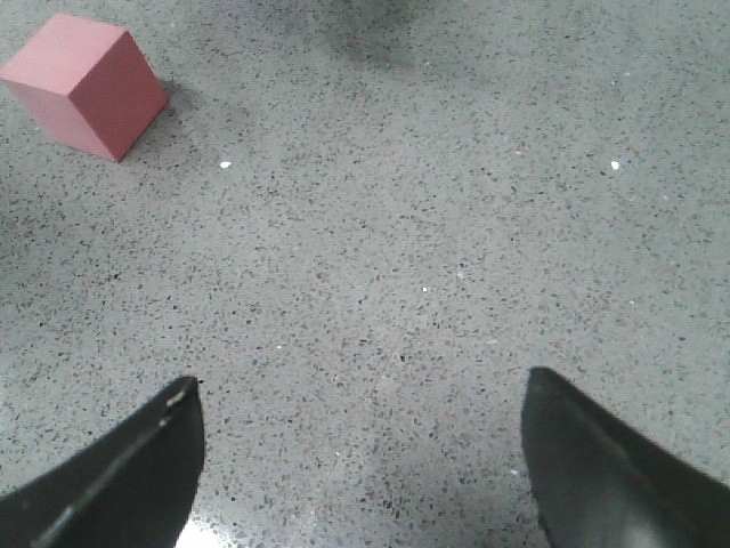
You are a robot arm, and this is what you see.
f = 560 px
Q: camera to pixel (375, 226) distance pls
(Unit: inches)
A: ~12.7 in.
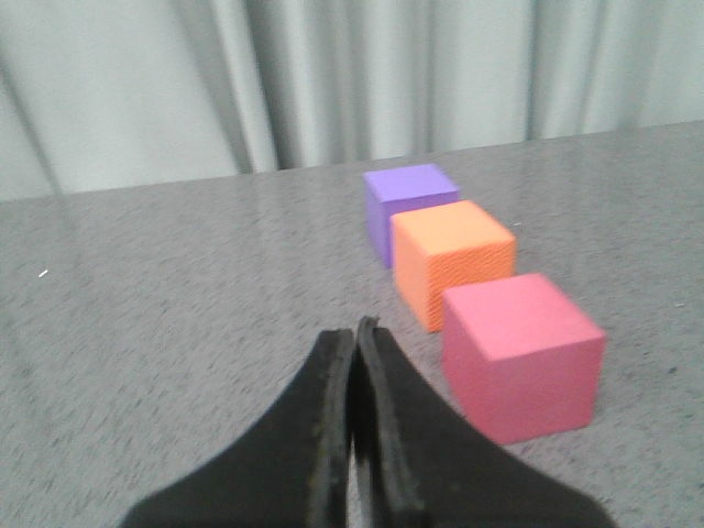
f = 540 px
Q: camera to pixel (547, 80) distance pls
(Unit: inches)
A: ~25.5 in.
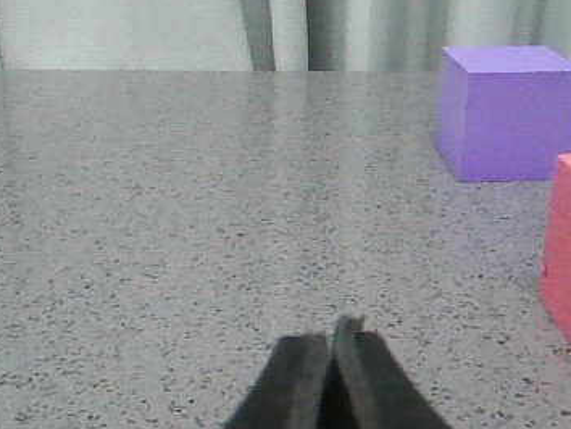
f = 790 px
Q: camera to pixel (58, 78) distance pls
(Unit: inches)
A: ~24.0 in.
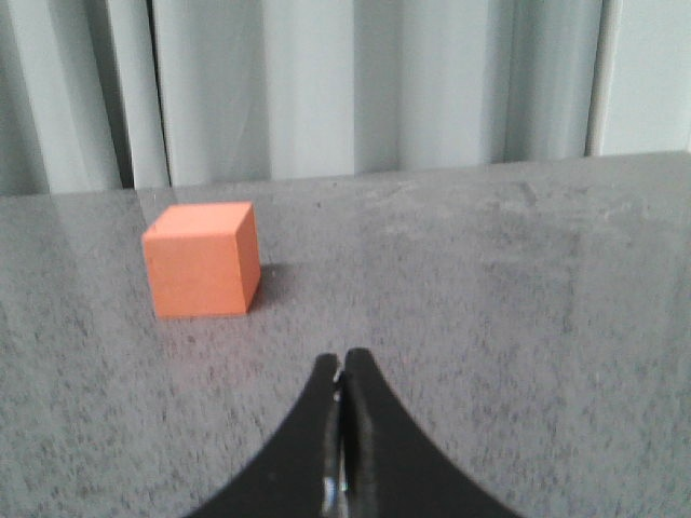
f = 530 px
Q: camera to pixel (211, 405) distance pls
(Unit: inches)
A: ~10.9 in.
